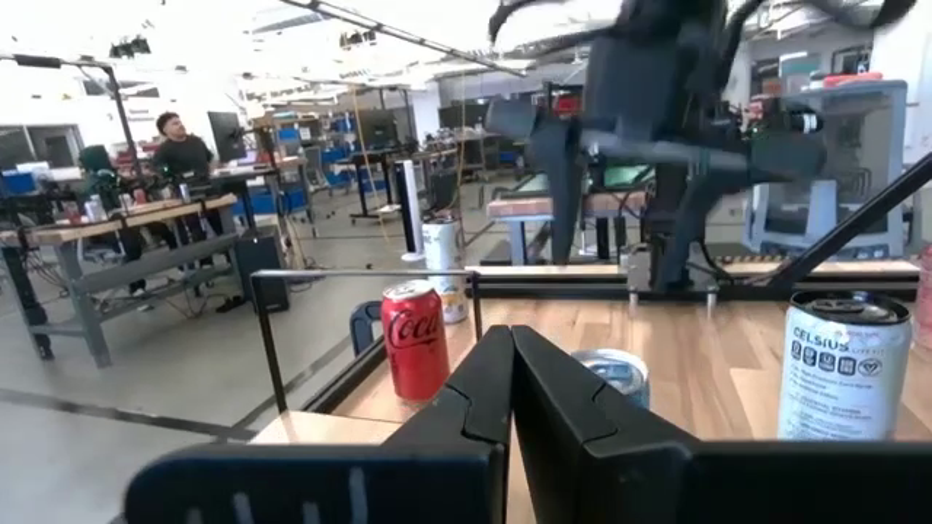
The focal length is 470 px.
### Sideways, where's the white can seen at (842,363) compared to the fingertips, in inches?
7.6 in right

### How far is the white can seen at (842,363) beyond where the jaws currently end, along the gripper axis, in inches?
5.0 in

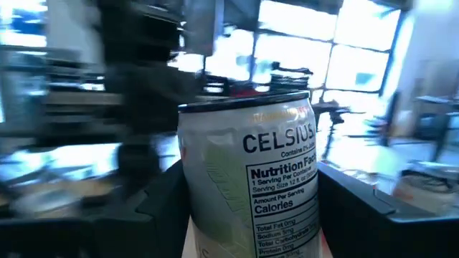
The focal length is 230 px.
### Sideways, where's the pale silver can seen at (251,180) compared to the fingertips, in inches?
0.2 in left

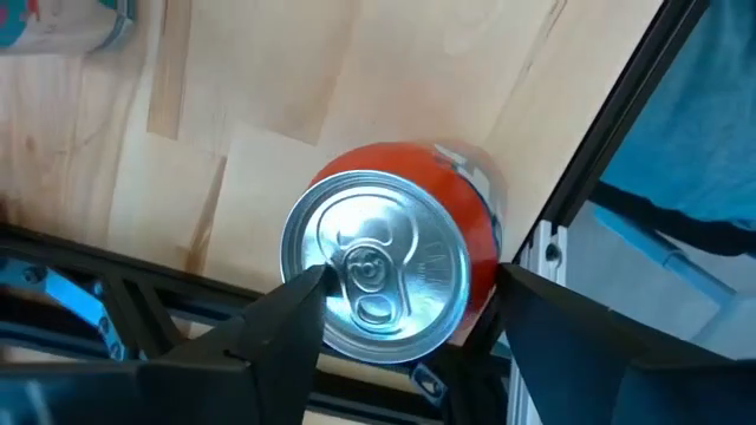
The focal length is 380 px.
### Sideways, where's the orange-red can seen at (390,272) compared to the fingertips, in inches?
0.3 in left

